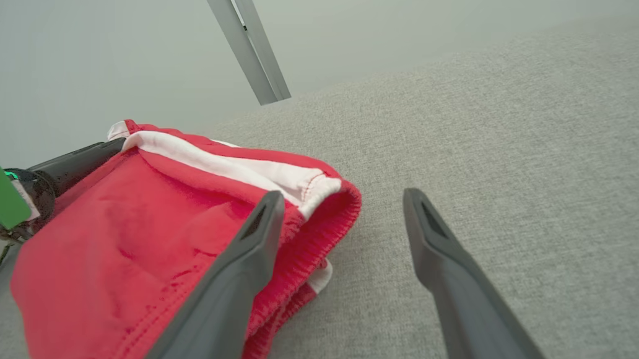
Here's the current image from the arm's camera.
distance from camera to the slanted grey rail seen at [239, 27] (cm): 57.3
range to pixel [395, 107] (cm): 24.7
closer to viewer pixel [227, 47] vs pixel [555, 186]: pixel [555, 186]
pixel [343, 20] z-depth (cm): 54.3
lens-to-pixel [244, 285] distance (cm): 7.8
